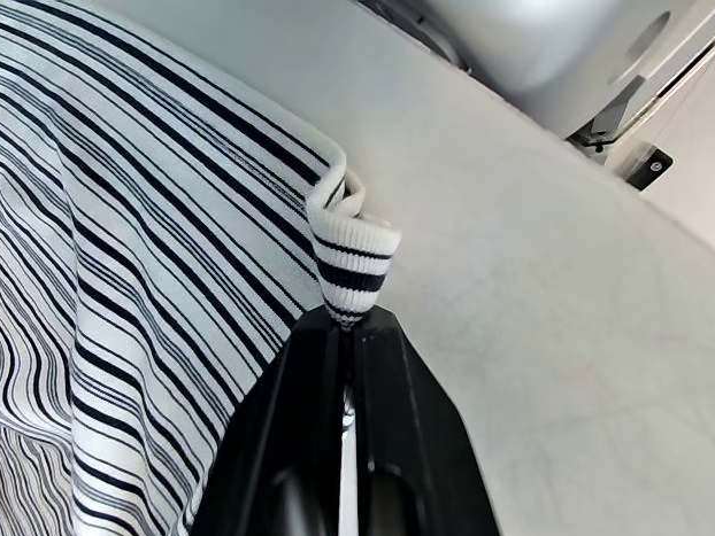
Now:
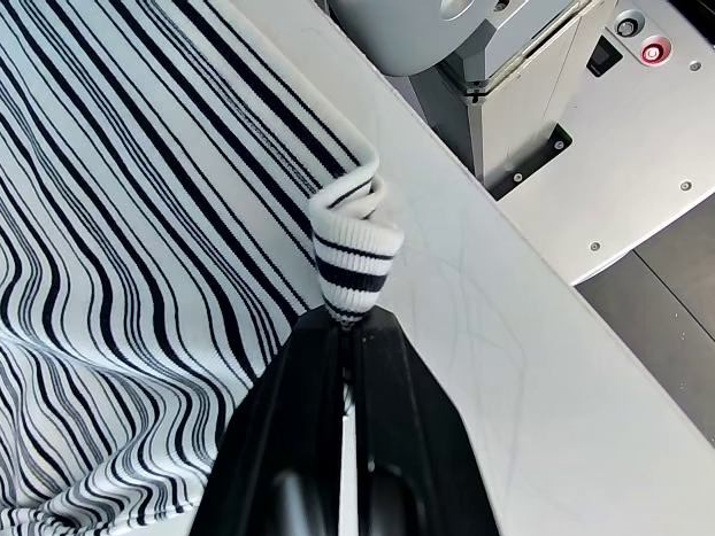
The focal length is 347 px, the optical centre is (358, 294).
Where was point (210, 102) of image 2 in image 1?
moved
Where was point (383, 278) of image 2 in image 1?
on the gripper
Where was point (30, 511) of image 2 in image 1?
out of view
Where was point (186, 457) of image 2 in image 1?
out of view
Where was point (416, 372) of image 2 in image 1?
on the gripper
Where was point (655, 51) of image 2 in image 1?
out of view
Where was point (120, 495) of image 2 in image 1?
out of view
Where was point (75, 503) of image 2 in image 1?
out of view
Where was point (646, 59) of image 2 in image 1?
out of view
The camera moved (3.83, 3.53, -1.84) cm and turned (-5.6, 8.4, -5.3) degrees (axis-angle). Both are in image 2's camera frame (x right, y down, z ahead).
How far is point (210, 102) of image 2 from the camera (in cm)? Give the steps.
In image 1: it moved, so can't triangulate
Estimated depth ≈ 10.2 cm
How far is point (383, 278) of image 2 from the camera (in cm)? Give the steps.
In image 1: it moves with the camera, so can't triangulate
Estimated depth ≈ 7.5 cm
